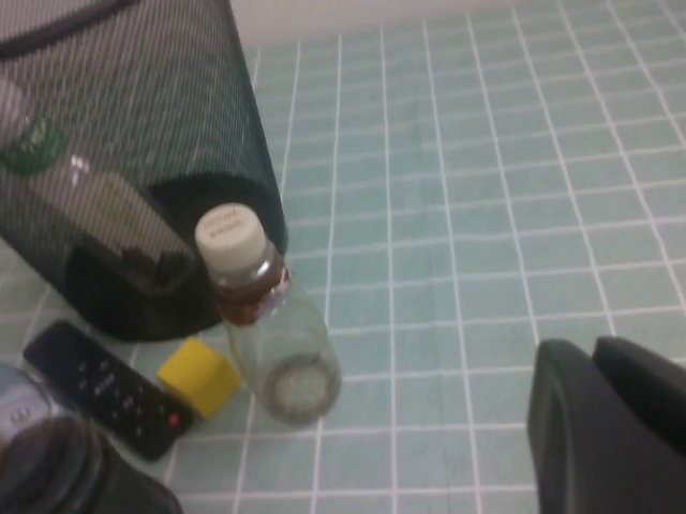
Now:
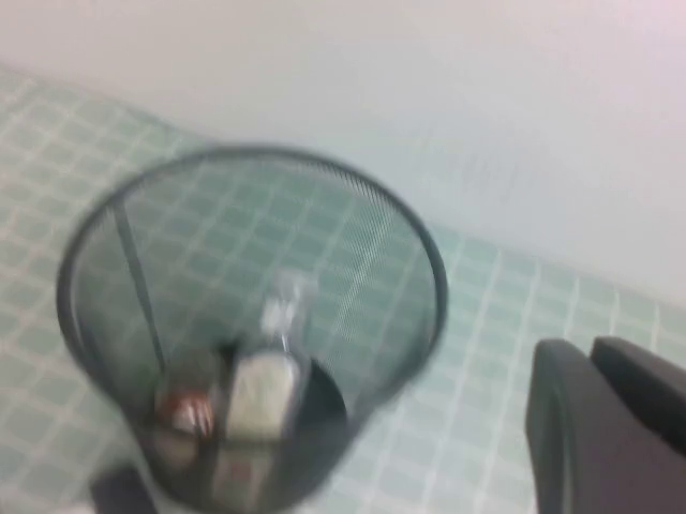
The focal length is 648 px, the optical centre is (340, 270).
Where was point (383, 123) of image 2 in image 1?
out of view
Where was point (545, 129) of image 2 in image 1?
out of view
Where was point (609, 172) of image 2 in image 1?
out of view
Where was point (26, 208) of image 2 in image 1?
out of view
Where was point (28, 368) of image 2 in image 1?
out of view
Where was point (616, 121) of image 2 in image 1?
out of view
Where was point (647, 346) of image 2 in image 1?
[578, 7]
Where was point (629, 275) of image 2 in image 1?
out of view
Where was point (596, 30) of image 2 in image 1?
out of view
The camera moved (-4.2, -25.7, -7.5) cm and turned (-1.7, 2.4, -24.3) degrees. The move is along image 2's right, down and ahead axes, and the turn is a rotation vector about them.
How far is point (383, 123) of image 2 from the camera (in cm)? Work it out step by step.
Same point in image 1: out of view, so can't triangulate
Estimated depth ~ 70.7 cm
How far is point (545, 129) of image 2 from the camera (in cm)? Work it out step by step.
Same point in image 1: out of view, so can't triangulate
Estimated depth ~ 64.4 cm
